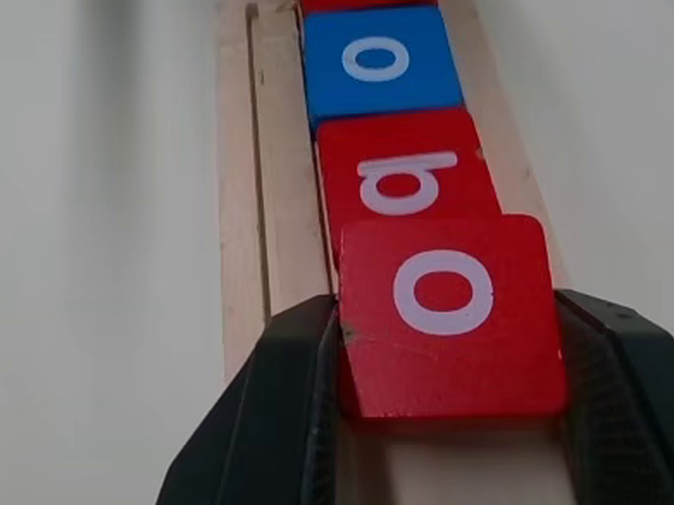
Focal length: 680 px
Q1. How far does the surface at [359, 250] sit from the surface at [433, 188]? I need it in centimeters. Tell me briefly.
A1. Measured in 3D, the distance from the surface at [433, 188] to the surface at [359, 250] is 2.4 centimeters.

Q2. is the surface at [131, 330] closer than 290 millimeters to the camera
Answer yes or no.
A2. Yes

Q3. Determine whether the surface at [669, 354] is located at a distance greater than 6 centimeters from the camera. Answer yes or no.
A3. Yes

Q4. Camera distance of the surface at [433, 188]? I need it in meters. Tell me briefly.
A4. Along the camera's viewing axis, the surface at [433, 188] is 0.116 meters out.

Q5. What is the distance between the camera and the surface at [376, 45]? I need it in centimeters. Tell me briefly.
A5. From where the picture was taken, the surface at [376, 45] is about 13.3 centimeters away.

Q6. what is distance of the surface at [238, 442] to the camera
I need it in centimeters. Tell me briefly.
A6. Looking through the camera, the surface at [238, 442] is about 6.8 centimeters away.

